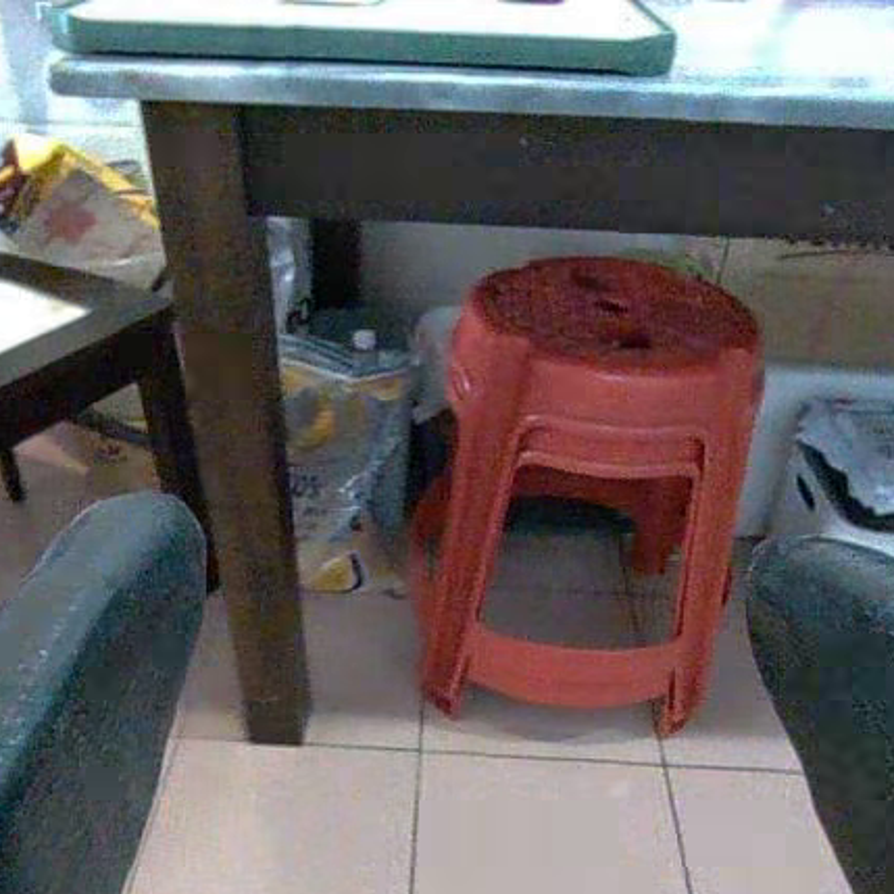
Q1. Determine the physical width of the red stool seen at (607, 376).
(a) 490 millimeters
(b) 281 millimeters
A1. b

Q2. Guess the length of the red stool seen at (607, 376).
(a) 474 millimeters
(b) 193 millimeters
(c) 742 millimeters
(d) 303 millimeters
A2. a

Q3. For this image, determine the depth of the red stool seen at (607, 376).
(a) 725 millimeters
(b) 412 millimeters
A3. a

